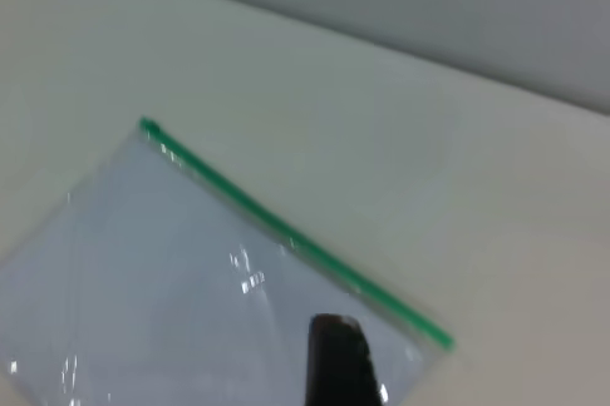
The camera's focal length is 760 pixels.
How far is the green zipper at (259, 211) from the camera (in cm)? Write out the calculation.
Real size ≈ 31.4 cm
Edge pixels: (139, 125), (450, 348)
Size in the image = sqrt((450 - 139)^2 + (348 - 125)^2) = 383 px
Depth = focal length * real size / size in the image = 760 * 31.4 / 383 = 62.3 cm
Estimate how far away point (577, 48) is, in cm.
59.7
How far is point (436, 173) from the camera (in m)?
0.624
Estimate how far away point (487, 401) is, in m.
0.538
